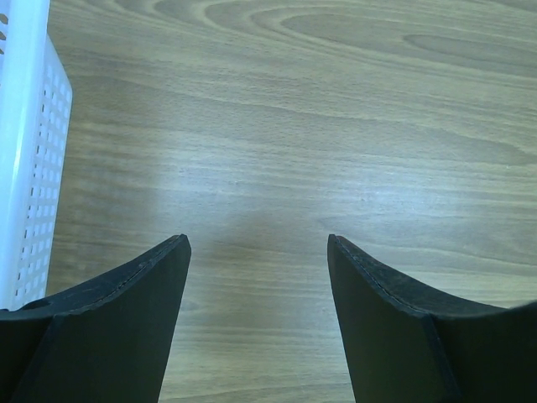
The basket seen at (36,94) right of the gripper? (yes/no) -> no
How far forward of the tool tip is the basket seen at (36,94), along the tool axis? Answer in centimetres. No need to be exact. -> 3 cm
